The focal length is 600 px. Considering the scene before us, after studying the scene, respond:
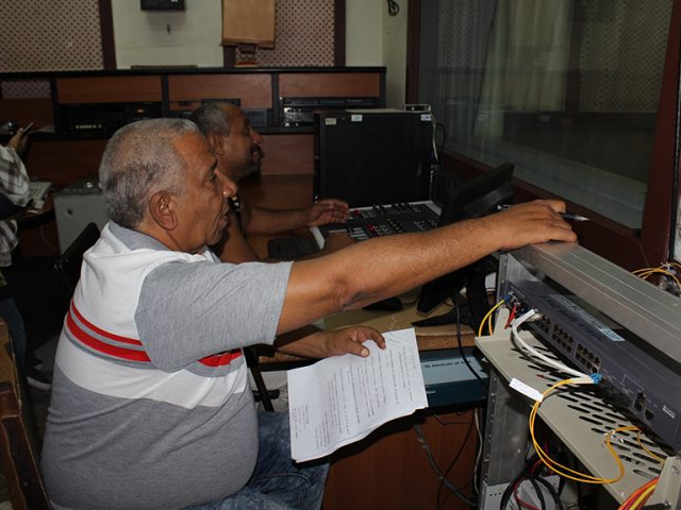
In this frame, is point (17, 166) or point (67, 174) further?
point (67, 174)

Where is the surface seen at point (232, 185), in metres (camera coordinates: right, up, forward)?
(-0.22, 0.14, 1.22)

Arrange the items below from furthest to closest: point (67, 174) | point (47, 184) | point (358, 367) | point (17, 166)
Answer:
point (67, 174) → point (47, 184) → point (17, 166) → point (358, 367)

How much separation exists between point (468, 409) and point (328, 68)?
2303 mm

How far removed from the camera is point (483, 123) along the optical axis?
7.71ft

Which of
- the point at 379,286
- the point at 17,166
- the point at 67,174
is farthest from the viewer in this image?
the point at 67,174

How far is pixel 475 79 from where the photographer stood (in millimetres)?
2451

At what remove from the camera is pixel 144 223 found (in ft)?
3.48

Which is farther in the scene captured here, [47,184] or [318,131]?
[47,184]

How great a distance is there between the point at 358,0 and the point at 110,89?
1.71 meters

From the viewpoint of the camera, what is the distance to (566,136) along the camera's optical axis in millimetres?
1750

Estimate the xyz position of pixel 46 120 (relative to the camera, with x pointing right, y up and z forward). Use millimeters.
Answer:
(-1916, 877, 3908)

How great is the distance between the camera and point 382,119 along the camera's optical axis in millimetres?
2237

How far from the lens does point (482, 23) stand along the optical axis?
2367 mm

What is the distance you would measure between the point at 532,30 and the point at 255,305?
1539mm

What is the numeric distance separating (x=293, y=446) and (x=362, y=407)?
0.51 feet

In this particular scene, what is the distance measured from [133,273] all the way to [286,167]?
268 cm

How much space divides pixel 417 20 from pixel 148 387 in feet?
8.25

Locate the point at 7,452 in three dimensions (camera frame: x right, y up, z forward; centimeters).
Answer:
(-50, -30, 90)

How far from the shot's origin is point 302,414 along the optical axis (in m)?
1.21

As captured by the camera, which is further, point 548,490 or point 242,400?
point 548,490

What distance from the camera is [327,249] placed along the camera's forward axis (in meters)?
1.80

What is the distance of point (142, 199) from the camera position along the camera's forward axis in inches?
40.9
